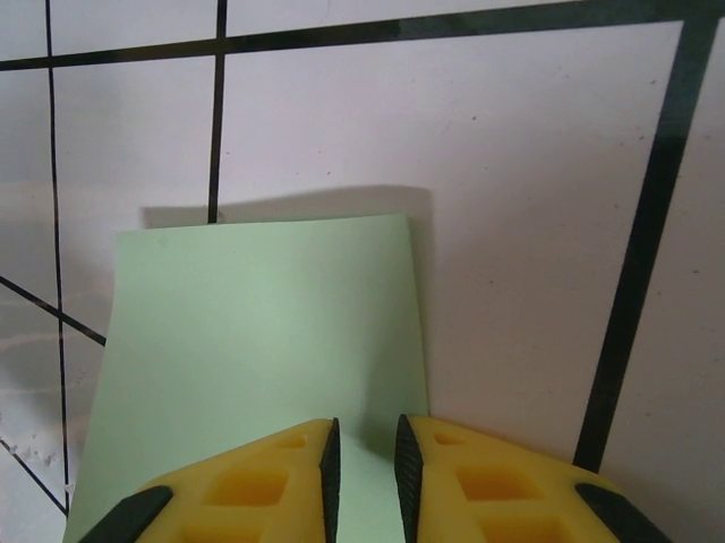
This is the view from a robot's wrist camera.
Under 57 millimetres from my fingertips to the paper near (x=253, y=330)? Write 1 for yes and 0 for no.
1

